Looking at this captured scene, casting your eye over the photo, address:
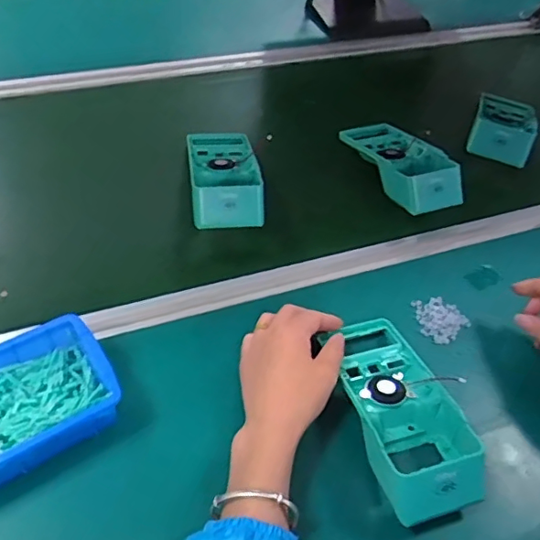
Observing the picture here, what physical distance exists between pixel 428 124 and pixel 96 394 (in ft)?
2.850

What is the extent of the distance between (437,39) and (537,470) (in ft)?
2.474

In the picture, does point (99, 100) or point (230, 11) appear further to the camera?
point (230, 11)

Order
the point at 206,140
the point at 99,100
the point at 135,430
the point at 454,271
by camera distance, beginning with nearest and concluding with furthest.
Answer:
the point at 135,430 < the point at 454,271 < the point at 206,140 < the point at 99,100

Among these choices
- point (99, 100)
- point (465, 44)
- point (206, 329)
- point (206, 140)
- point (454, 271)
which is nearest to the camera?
point (206, 329)

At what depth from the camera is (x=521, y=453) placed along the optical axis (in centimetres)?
48.8

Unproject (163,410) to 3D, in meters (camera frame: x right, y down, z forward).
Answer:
(-0.096, 0.127, 0.503)

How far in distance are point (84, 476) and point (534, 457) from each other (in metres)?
0.384

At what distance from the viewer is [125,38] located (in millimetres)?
1100

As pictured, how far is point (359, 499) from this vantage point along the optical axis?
45.7 centimetres

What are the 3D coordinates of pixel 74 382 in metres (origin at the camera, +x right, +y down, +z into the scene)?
(-0.167, 0.096, 0.477)

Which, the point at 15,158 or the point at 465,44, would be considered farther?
the point at 465,44

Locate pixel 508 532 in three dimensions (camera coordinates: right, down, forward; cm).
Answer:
(19.2, 21.1, 44.9)

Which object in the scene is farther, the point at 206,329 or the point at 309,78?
the point at 309,78

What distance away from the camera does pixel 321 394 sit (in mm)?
469

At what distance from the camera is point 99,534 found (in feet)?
1.409

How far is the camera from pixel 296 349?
1.548 feet

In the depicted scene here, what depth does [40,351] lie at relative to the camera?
0.484 meters

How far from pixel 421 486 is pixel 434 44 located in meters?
0.789

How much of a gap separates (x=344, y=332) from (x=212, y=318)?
0.132 meters

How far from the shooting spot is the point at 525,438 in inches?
19.66

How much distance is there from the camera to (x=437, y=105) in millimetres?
1047

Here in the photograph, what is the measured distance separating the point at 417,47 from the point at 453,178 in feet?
1.316
